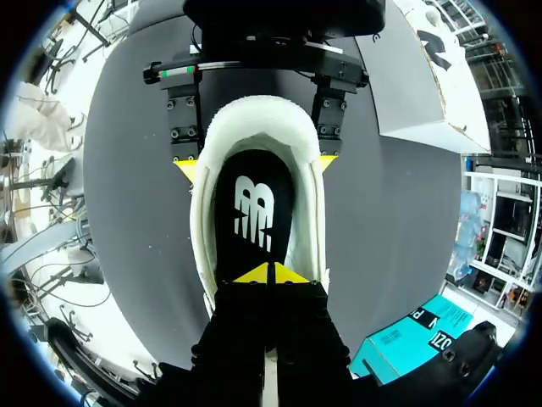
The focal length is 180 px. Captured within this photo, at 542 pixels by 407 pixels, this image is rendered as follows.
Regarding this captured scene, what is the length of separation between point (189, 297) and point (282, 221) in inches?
6.02

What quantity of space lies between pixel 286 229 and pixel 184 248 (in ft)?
0.37

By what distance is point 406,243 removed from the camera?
0.709ft

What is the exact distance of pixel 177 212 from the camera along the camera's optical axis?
0.535ft

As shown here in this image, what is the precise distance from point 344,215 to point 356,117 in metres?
0.12

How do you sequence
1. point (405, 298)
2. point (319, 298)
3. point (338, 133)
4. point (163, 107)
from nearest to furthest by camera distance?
point (319, 298) → point (338, 133) → point (163, 107) → point (405, 298)

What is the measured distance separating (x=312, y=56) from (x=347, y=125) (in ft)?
0.39

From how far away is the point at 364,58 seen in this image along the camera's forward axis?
16.5 cm

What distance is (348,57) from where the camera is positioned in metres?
0.08

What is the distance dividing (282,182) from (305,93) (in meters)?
0.11

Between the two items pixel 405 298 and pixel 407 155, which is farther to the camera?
pixel 405 298

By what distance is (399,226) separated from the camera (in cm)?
20.8

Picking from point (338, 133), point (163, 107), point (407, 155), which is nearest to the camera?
point (338, 133)

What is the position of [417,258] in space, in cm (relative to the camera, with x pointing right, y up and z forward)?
(25.7, -10.3, 22.8)

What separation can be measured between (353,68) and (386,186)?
0.16m

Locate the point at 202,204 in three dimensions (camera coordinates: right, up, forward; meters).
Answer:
(-0.037, -0.002, 0.089)

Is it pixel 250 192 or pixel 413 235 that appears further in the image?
pixel 413 235

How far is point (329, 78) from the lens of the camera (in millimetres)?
92

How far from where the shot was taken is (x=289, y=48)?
0.07 meters

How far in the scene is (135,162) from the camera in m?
0.15

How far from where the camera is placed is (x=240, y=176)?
125mm

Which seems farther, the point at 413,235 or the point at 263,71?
the point at 413,235

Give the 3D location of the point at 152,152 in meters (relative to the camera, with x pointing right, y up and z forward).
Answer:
(-0.124, 0.050, 0.151)
